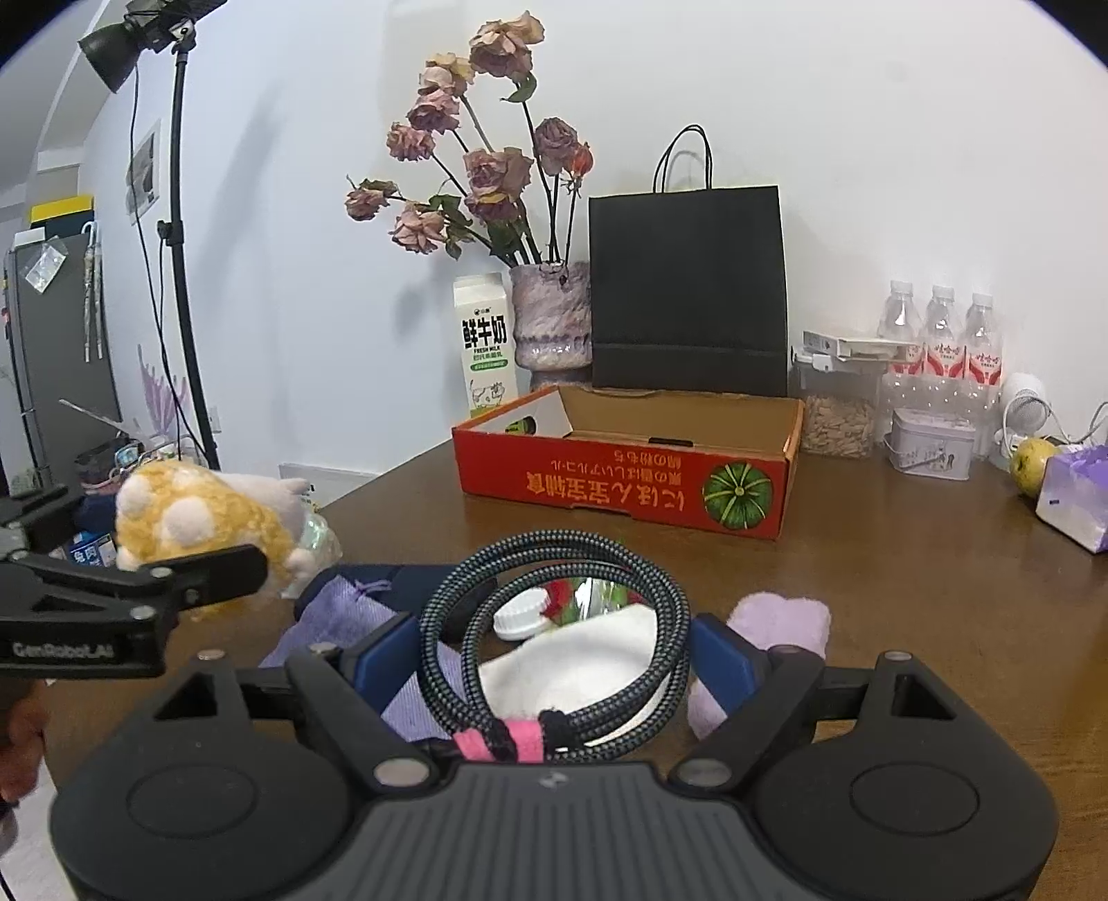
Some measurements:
the vase located at <552, 299> vs the cardboard box located at <678, 458> farther	The vase
depth at the black bag located at <686, 267>	56.8 centimeters
required jaw opening for the vase located at <552, 299>	10.7 centimeters
